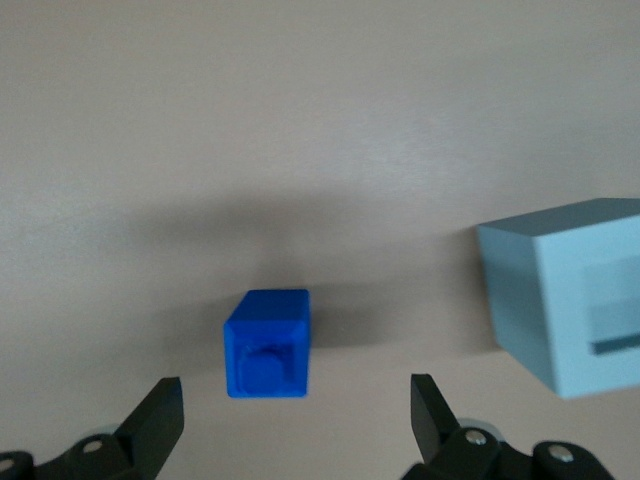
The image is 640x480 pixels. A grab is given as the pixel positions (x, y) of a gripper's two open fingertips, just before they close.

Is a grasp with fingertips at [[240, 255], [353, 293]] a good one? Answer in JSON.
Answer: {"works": false, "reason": "misses"}

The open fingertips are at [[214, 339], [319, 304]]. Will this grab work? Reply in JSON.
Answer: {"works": true}

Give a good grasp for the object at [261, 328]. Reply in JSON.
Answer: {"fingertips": [[216, 343], [328, 342]]}

